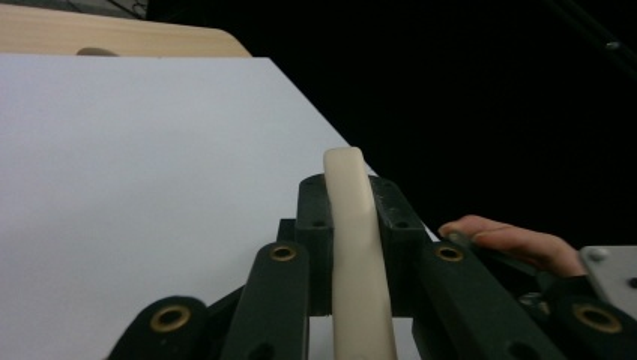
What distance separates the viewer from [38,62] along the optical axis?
0.28 m

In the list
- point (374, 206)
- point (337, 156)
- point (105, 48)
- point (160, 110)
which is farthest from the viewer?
point (105, 48)

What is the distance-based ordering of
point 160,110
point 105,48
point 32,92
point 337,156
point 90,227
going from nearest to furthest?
point 337,156 → point 90,227 → point 32,92 → point 160,110 → point 105,48

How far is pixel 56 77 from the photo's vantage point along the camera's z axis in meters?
0.28

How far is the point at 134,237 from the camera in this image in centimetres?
23.4

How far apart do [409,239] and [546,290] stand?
15.0 cm

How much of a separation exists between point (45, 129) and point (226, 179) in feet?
0.47

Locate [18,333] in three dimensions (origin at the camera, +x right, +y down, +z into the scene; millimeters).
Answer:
(-156, 80, 169)

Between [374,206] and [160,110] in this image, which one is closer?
[374,206]

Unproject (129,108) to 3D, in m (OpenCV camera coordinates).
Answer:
(-0.177, -0.068, 0.305)

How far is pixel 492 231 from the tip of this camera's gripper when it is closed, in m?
0.14

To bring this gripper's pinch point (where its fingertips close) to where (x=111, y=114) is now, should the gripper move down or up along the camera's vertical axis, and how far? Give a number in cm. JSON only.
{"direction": "up", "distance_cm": 6.6}

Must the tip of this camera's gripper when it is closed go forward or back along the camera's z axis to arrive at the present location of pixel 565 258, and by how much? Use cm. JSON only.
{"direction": "forward", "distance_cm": 7.8}

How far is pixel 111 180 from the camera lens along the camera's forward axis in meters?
0.25

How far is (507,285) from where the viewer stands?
0.626ft

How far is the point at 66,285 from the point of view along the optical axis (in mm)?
193

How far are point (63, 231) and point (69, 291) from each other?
0.04 metres

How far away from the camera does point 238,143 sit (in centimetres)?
36.1

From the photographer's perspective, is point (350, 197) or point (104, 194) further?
point (104, 194)

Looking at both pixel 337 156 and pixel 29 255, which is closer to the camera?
pixel 337 156

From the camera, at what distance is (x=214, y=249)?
265 millimetres

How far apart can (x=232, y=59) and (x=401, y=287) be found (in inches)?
17.85

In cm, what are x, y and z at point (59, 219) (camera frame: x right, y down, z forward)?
(-17.0, 2.6, 21.3)

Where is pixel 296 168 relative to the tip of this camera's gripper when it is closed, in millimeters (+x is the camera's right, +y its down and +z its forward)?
(-35, -21, 277)

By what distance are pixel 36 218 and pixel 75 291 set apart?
0.06 meters

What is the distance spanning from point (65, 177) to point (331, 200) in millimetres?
231

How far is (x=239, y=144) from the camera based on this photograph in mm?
361
